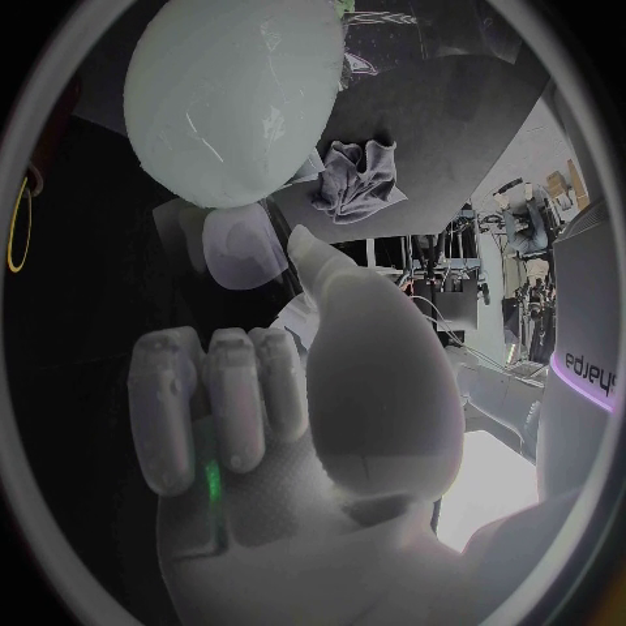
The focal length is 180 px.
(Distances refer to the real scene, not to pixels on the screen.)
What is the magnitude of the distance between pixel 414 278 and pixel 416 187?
111.8cm

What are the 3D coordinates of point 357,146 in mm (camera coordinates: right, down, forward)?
(84, -228, 243)

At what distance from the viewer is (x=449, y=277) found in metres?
1.152

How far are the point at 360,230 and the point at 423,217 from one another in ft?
0.704

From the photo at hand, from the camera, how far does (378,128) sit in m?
0.208

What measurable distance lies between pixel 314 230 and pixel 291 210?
0.449 ft

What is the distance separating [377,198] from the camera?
1.203 ft

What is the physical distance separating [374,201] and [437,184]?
16.0cm

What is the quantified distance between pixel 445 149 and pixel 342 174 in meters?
0.209

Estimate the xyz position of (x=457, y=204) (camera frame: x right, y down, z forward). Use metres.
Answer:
(0.409, -0.240, 0.347)

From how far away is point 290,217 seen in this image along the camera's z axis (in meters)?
0.483

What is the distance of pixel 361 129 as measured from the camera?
21.5 cm

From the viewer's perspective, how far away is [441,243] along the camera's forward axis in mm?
605

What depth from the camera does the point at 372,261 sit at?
154.9 cm

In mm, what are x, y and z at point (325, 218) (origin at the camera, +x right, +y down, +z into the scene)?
(50, -227, 497)

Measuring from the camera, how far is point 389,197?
34.1 centimetres

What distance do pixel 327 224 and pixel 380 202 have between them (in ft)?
0.618

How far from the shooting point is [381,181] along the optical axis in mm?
319
